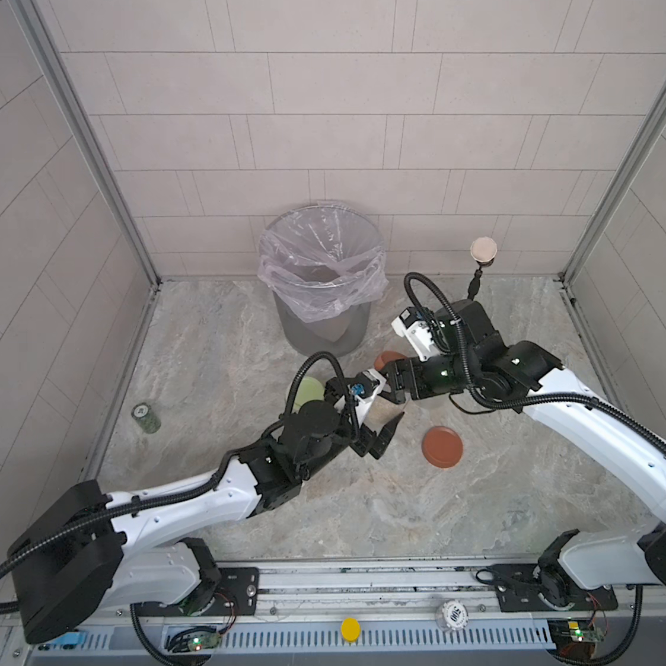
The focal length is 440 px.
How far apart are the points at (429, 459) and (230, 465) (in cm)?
46.8
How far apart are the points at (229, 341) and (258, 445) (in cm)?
49.8
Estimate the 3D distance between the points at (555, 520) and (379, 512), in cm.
33.1
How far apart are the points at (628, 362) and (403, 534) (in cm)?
66.6
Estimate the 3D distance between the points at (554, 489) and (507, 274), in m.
0.614
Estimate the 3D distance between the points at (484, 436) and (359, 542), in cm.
33.9
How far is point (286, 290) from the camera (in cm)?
88.0
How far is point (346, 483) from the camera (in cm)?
86.4
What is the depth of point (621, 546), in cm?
53.2
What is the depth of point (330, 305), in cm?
87.9
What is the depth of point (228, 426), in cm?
93.8
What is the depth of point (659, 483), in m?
0.428
